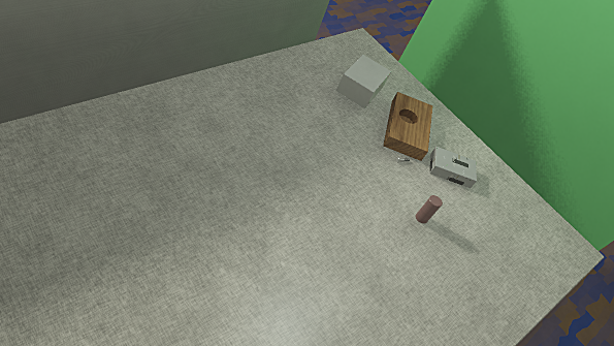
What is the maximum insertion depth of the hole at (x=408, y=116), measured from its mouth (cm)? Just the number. 2.0
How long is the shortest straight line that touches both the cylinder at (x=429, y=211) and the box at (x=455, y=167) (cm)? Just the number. 10.7
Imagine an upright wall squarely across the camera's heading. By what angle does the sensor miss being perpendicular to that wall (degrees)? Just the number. 42
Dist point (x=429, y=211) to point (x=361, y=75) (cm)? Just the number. 33.5
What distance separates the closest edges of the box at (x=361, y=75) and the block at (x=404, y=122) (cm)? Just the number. 3.5
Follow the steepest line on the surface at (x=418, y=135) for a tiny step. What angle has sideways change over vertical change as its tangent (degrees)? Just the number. 90
